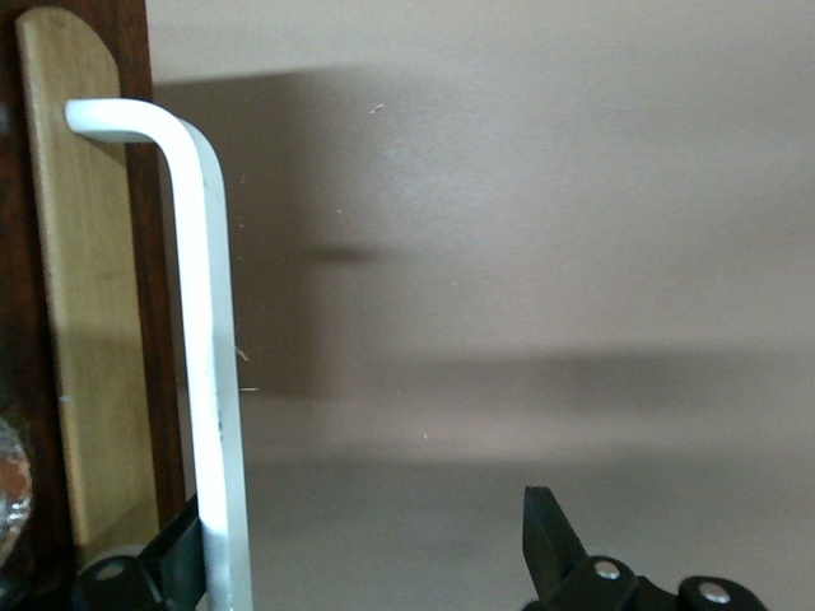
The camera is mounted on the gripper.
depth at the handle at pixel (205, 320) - 0.114 m
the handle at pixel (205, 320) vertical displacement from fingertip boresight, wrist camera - 0.064 m up
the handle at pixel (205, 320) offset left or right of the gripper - 0.037 m left
